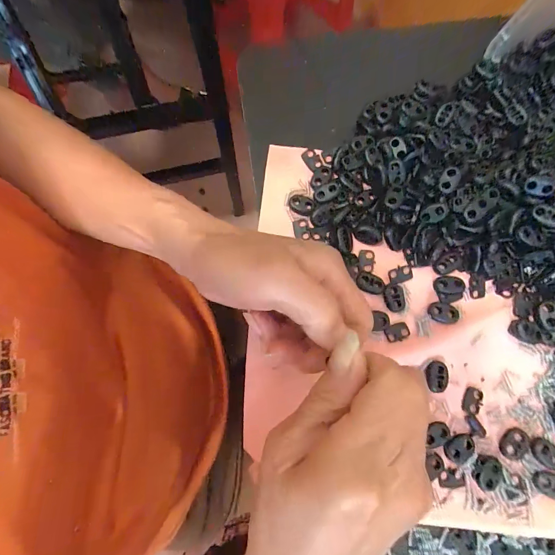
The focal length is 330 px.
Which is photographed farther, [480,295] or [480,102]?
[480,102]

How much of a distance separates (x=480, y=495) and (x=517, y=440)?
4.6cm

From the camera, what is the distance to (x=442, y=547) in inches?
8.55

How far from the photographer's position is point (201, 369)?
1.109ft

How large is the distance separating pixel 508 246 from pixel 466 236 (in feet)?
0.097

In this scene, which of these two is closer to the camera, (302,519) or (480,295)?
(302,519)

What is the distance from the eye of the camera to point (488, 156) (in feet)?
0.863

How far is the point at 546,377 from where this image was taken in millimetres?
235

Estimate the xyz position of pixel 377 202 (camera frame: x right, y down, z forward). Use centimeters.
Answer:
(7.7, -5.8, 25.5)

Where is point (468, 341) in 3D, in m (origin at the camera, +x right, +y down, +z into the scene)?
(0.141, 0.047, 0.244)

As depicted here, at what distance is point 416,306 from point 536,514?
150 mm

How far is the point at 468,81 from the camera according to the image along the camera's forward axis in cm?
28.5

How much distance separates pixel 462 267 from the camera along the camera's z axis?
254 mm

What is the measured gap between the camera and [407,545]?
21.8 centimetres

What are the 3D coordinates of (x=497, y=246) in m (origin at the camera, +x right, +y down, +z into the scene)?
(0.163, -0.023, 0.245)

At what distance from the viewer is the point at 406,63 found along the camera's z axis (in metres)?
0.294

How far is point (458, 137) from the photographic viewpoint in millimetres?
272

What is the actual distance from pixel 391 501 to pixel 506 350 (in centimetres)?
17.5

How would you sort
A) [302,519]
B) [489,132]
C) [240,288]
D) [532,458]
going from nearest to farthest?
[302,519]
[240,288]
[532,458]
[489,132]

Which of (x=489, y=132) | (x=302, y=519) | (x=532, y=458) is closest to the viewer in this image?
(x=302, y=519)

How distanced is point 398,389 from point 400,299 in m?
0.132

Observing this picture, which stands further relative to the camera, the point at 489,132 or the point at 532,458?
the point at 489,132

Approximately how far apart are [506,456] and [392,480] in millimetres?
164
